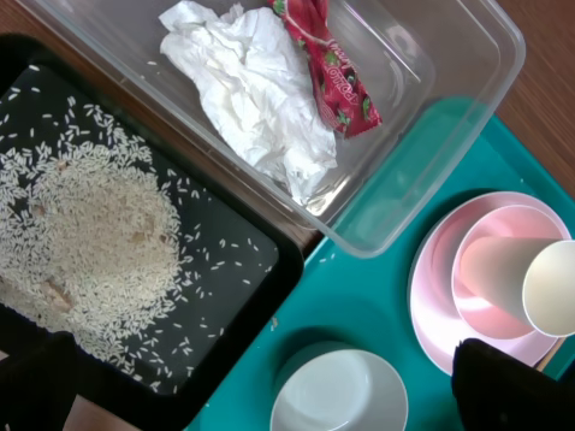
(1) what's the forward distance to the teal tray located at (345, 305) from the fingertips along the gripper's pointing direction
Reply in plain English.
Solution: Counting only the direction the gripper points, the teal tray located at (345, 305) is ahead of the jaw tips by 21.8 centimeters.
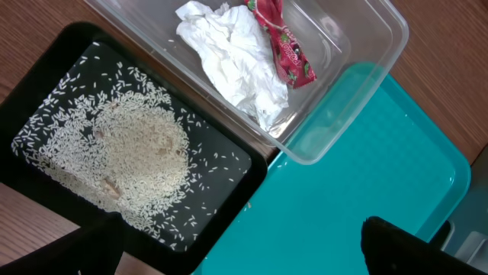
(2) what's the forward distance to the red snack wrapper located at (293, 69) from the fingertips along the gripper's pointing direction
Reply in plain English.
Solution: Counting only the direction the gripper points, the red snack wrapper located at (293, 69) is ahead of the jaw tips by 22.4 centimeters.
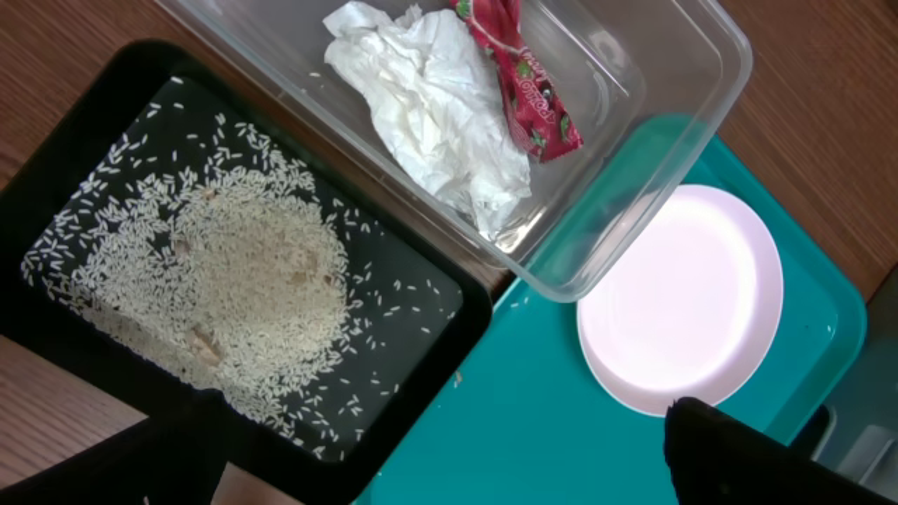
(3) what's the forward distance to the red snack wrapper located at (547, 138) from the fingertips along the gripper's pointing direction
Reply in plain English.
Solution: Counting only the direction the gripper points, the red snack wrapper located at (547, 138) is ahead of the jaw tips by 22.0 centimeters.
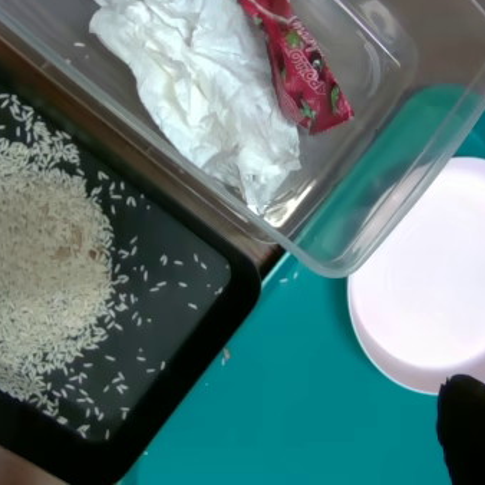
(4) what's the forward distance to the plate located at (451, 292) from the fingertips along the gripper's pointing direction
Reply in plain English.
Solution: Counting only the direction the gripper points, the plate located at (451, 292) is ahead of the jaw tips by 24.7 centimeters.
